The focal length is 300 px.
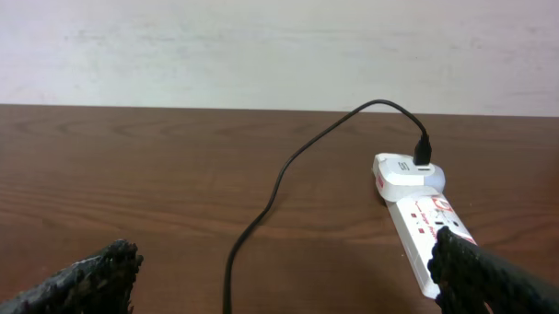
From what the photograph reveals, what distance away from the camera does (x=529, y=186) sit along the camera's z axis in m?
0.406

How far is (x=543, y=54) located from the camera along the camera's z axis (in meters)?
0.547

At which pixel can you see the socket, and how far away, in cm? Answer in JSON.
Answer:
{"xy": [417, 206], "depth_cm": 32.5}

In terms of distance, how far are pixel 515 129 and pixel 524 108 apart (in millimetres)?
85

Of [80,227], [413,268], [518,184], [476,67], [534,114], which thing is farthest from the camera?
[534,114]

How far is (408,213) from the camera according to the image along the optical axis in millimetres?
320

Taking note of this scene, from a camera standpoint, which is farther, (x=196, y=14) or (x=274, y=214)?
(x=196, y=14)

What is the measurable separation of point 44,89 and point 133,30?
25.2cm

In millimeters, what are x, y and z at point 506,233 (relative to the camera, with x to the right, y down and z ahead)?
(252, 85, 332)

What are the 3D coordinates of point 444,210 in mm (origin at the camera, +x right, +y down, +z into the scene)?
(178, 58, 323)

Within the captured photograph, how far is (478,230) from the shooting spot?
0.334m

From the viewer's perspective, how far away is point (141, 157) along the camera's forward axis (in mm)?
458

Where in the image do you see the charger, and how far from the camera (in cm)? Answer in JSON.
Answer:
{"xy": [283, 170], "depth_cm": 41.3}

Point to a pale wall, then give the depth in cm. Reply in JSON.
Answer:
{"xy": [260, 44], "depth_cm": 55.3}

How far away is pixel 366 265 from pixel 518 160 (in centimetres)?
34.5

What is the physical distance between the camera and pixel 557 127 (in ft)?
1.850

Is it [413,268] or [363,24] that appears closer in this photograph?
[413,268]

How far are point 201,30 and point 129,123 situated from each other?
0.221 m

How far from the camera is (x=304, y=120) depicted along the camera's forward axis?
578 millimetres

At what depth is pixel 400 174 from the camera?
0.330 meters
